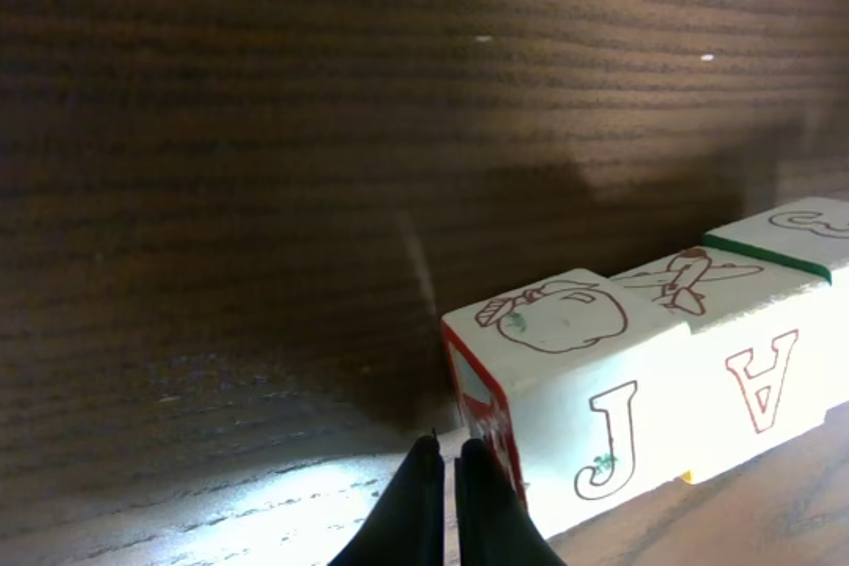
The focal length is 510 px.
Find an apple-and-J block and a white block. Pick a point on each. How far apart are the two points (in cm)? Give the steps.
Apple-and-J block: at (639, 376), depth ≈ 7.4 cm
White block: at (750, 304), depth ≈ 8.0 cm
Difference in the image plane ≈ 2.3 cm
Depth difference = 8.0 - 7.4 = 0.6 cm
Total distance = √(difference in the image plane² + depth difference²) = √(2.3² + 0.6²) = 2.4 cm
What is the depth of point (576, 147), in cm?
9.4
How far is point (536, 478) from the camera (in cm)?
7.4
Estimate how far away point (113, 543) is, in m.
0.081
